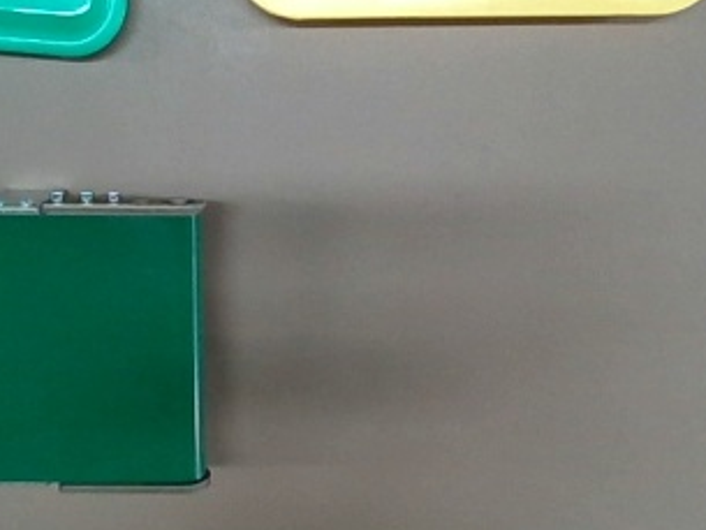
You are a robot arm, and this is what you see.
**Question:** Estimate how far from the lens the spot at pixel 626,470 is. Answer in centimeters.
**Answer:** approx. 58.0 centimeters

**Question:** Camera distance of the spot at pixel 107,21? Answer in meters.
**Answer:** approx. 0.472 meters

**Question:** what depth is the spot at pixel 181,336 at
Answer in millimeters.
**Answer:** approx. 471 millimeters

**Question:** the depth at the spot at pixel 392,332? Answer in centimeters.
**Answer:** approx. 54.6 centimeters

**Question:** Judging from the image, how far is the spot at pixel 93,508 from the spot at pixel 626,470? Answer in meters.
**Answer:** approx. 0.342 meters

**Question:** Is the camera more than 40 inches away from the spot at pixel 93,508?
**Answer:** no

